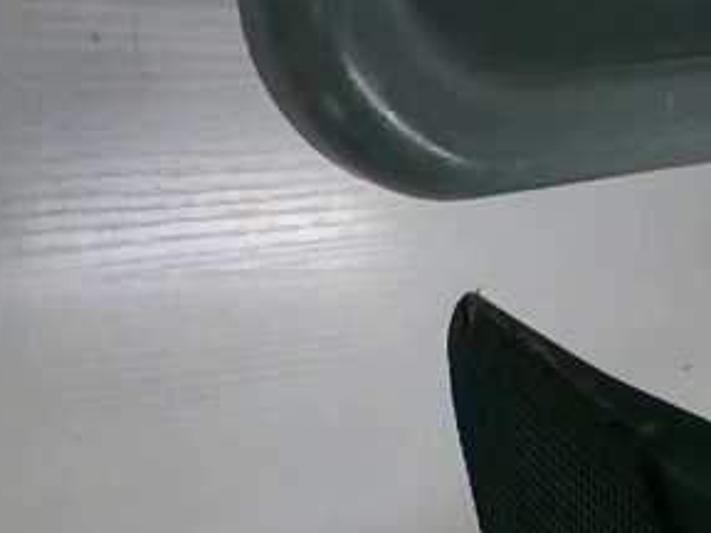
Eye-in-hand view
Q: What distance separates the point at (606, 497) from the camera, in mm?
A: 95 mm
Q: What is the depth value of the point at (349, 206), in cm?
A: 33.6 cm
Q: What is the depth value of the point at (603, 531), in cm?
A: 9.6 cm
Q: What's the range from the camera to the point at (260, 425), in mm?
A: 360 mm
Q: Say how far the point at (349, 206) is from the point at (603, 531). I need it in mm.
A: 246 mm
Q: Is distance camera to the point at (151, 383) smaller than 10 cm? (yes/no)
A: no
